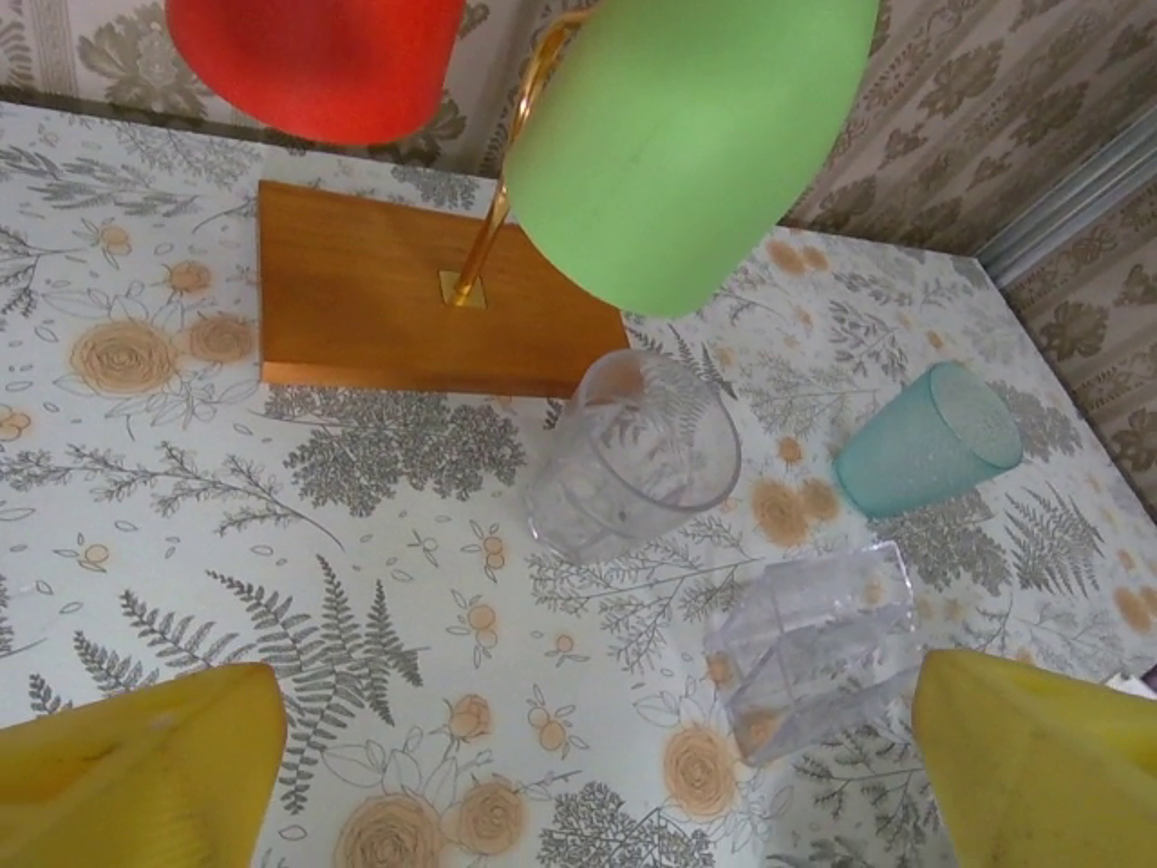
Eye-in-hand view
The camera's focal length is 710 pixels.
Does the pale teal cup have a width larger than 0.05 meters? (yes/no)
Yes

Give me the range from the camera to the pale teal cup. Measure in m.
0.406 meters

